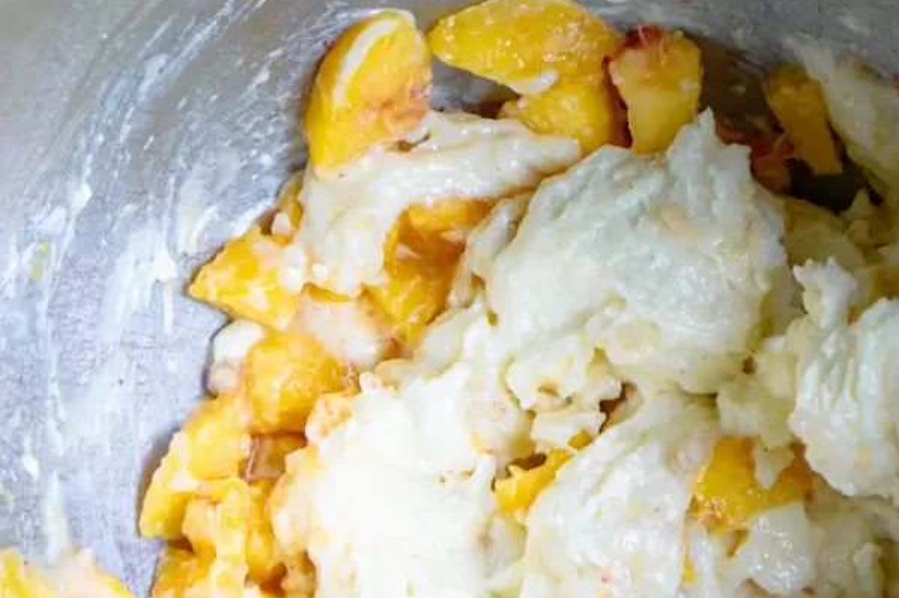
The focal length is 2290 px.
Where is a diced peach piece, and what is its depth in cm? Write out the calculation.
Location: (525, 41)
Endpoints: (429, 39), (620, 41)
Size in the image = √((620 − 429)² + (41 − 39)²) = 191 px
Actual size ≈ 3.0 cm
Depth = focal length × actual size / size in the image = 2290 × 3.0 / 191 = 36.0 cm
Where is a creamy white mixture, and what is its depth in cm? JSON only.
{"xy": [618, 520], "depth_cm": 35.4}
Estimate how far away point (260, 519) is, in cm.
36.7
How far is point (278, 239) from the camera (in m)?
0.370
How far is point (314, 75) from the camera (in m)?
0.359
